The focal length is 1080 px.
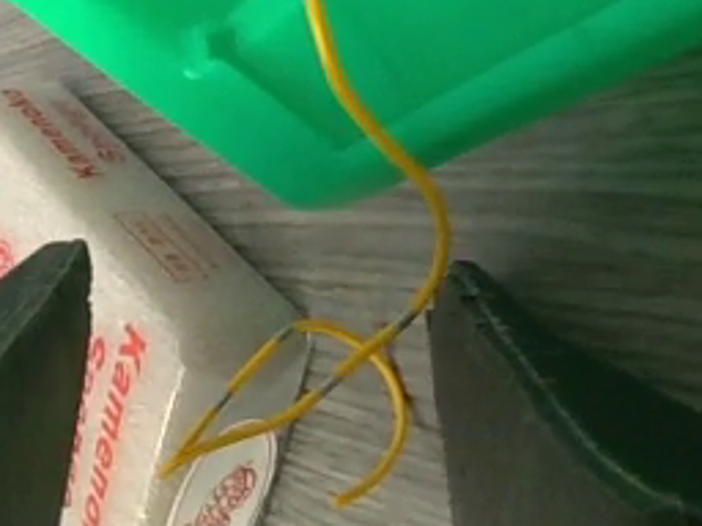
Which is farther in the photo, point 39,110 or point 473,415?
point 39,110

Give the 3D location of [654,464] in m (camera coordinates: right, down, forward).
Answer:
(0.022, 0.015, 0.083)

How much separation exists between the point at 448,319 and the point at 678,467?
0.197 feet

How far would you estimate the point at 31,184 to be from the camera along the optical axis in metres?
0.201

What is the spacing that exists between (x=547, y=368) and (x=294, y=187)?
3.7 cm

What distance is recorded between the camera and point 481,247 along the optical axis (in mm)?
152

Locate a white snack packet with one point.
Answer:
[94,376]

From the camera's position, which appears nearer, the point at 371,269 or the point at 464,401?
the point at 464,401

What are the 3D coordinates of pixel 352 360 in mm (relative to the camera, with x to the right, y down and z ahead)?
(0, 15, 168)

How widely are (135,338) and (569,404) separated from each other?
3.72 inches

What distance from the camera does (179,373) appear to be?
0.168m

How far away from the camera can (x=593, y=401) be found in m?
0.098

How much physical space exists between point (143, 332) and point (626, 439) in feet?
0.330

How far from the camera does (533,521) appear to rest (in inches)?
3.87

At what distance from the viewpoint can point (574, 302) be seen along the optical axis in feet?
0.460

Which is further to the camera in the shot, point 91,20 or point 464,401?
point 464,401

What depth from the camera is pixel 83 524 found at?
19.5 centimetres

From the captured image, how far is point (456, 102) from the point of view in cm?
10.9
